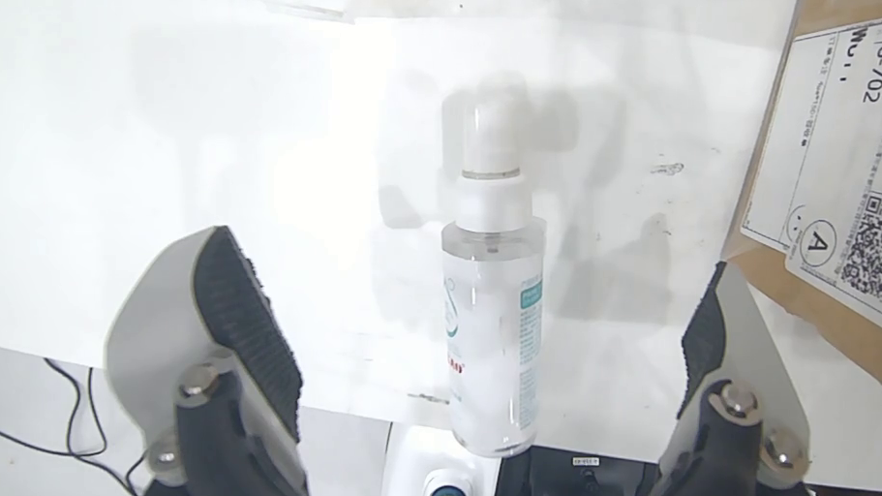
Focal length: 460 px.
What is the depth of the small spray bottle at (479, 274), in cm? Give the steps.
True span ~ 3.6 cm
Endpoints: (444, 274), (541, 274)
Span in the image = 541 - 444 = 97 px
Distance = focal length * true span / span in the image = 460 * 3.6 / 97 = 17.1 cm
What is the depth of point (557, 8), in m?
0.167
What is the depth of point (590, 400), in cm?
22.6
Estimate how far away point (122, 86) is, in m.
0.176
